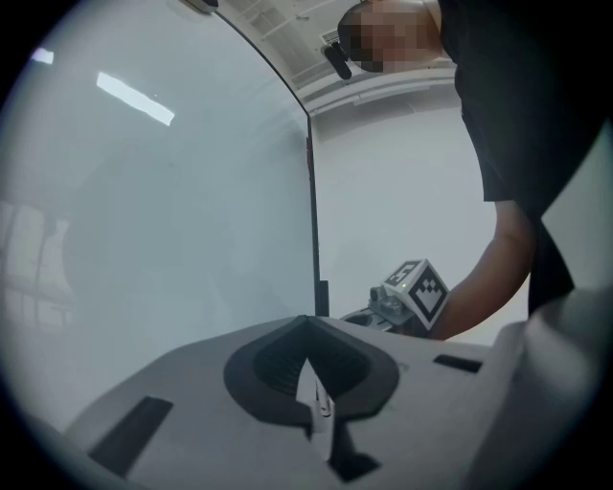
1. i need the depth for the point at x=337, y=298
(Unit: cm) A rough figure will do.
101
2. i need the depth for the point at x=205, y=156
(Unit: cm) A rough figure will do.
12
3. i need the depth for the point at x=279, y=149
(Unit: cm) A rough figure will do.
25
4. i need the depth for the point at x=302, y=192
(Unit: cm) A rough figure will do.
30
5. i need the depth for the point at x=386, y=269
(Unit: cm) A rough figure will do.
90
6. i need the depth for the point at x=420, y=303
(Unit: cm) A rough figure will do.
14
